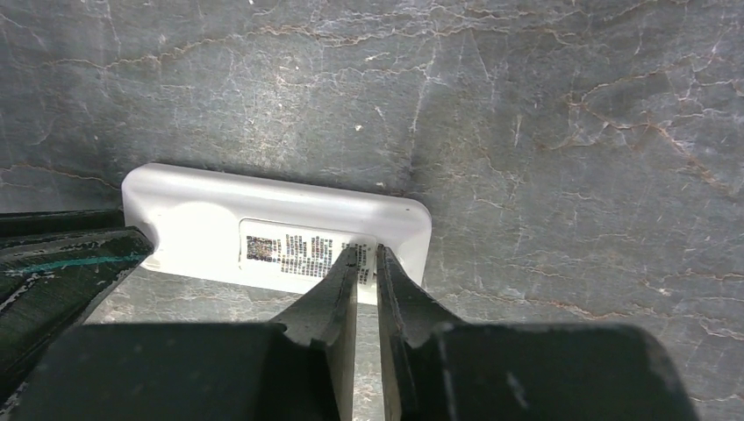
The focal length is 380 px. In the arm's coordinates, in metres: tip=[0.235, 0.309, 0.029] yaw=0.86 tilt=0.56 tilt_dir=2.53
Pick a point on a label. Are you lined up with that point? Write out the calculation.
Label: pixel (285, 250)
Going straight down, the gripper lands at: (367, 247)
Offset right in the picture ≈ -0.034 m
Offset up in the picture ≈ -0.002 m
Picture right, in the arm's axes = (cos(yaw), sin(yaw)) = (cos(0.86), sin(0.86)) = (0.652, 0.758)
Picture up, in the arm's axes = (-sin(yaw), cos(yaw)) = (-0.758, 0.652)
Move = offset right · picture right + offset up · picture up = -0.034 · (0.652, 0.758) + (-0.002) · (-0.758, 0.652) = (-0.021, -0.027) m
Target = tip + move = (0.235, 0.309) + (-0.021, -0.027) = (0.214, 0.282) m
Length of the move = √((-0.021)² + (-0.027)²) = 0.034 m
Lined up (within 0.02 m)? 0.034 ≥ 0.02, so no
